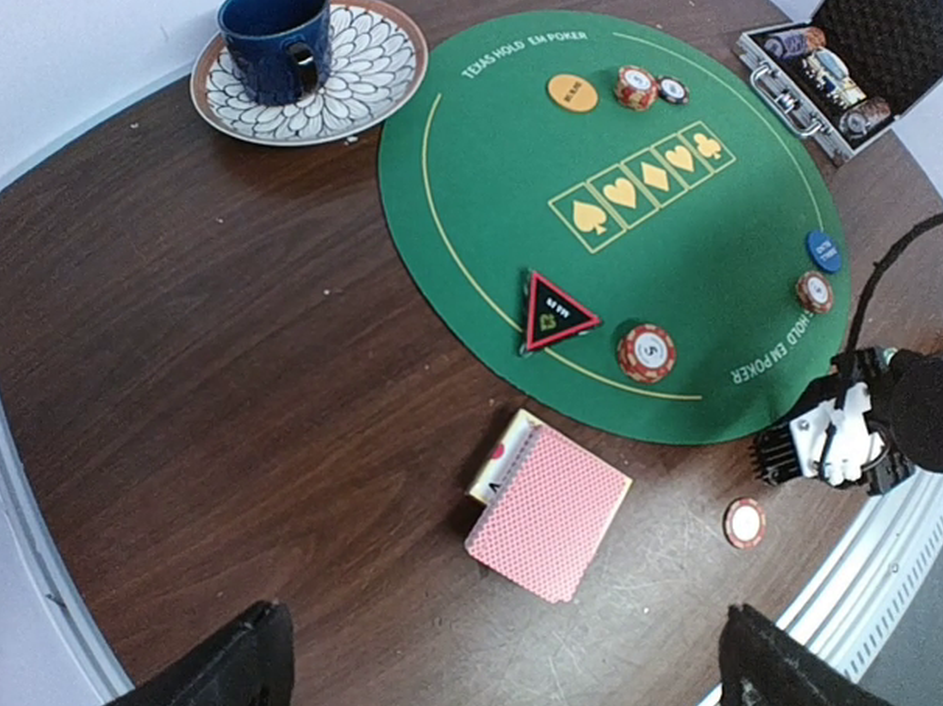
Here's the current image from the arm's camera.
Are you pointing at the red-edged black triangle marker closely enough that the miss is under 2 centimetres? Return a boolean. false
